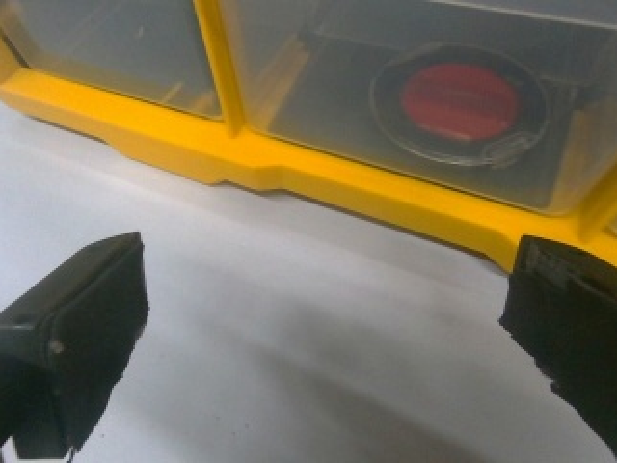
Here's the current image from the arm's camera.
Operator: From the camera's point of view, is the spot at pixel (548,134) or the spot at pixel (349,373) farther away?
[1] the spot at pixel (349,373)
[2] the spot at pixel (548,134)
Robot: [1]
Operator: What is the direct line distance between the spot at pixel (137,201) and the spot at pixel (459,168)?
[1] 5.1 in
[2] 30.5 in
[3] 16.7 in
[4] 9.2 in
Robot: [1]
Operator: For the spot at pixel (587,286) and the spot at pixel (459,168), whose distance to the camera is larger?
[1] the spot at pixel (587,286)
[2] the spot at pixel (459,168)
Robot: [2]
